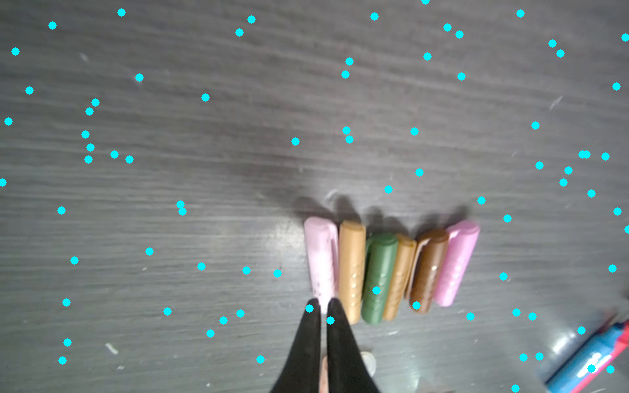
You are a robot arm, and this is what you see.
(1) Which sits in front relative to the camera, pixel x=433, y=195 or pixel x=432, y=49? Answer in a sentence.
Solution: Between pixel x=433, y=195 and pixel x=432, y=49, the one closer to the camera is pixel x=432, y=49.
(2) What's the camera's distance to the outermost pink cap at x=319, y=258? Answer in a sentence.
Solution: The camera is separated from the outermost pink cap at x=319, y=258 by 11.1 cm.
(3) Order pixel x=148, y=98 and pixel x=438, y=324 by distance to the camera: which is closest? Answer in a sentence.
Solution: Looking at pixel x=148, y=98 and pixel x=438, y=324, what sits nearer the lens is pixel x=148, y=98.
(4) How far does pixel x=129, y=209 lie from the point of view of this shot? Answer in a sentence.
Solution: Along the camera's viewing axis, pixel x=129, y=209 is 9.7 cm out.
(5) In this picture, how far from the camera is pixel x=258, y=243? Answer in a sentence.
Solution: From where the picture was taken, pixel x=258, y=243 is about 11.5 cm away.
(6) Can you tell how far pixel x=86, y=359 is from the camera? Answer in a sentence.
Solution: The camera's distance to pixel x=86, y=359 comes out to 12.9 cm.
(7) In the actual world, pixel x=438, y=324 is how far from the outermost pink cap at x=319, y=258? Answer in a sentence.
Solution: Pixel x=438, y=324 and the outermost pink cap at x=319, y=258 sit about 13.6 cm from each other.
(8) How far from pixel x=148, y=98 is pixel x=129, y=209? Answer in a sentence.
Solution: The segment joining pixel x=129, y=209 and pixel x=148, y=98 has a length of 4.8 cm.
